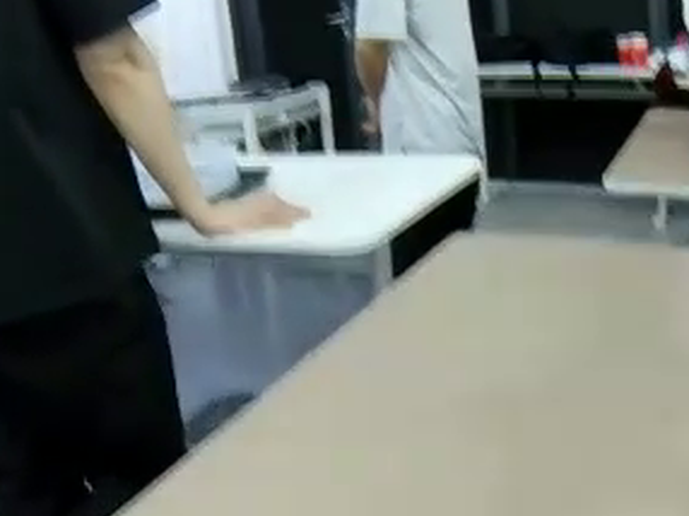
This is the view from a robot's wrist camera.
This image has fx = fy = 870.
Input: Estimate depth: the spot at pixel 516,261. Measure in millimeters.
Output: 1060 millimeters
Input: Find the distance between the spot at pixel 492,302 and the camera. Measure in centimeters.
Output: 93.7 centimeters
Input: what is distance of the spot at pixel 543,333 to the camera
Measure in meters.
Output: 0.838 meters
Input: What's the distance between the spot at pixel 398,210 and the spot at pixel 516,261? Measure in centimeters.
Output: 36.2 centimeters
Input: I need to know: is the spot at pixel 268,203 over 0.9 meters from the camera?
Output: yes
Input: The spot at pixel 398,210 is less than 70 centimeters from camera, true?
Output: no
